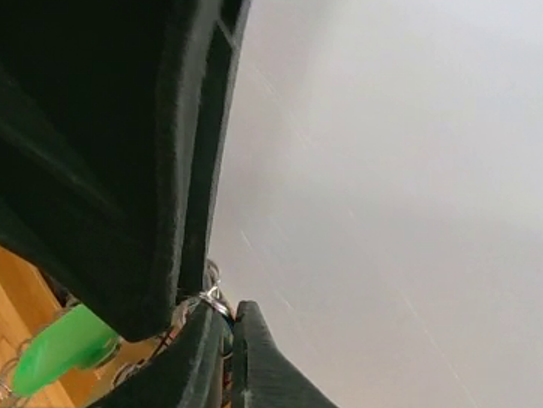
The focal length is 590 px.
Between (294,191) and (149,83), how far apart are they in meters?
0.707

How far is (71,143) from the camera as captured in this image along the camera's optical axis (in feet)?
0.315

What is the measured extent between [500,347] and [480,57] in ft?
1.115

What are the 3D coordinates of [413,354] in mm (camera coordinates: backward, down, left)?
(-735, 191, -180)

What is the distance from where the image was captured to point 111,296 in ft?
0.386

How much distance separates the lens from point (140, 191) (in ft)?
0.335

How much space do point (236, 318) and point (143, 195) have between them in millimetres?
39

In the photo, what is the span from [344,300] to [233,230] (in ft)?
0.615

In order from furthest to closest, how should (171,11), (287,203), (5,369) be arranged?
1. (287,203)
2. (5,369)
3. (171,11)

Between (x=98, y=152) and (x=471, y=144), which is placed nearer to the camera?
(x=98, y=152)

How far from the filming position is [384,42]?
0.732m

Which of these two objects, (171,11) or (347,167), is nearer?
(171,11)

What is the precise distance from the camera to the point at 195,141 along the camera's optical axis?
121mm

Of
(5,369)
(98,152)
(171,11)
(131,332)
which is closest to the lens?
(171,11)

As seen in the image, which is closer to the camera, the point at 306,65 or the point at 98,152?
the point at 98,152

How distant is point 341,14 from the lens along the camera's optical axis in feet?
2.473

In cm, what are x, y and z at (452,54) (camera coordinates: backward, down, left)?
(-70.0, -17.4, -21.2)

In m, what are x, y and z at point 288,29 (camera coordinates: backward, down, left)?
(-0.785, -0.230, -0.022)

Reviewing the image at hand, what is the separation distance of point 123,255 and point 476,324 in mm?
665

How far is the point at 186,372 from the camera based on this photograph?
0.093 m

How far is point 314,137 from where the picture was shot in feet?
2.552

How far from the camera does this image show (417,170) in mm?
723

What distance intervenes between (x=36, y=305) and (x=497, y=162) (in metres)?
0.526
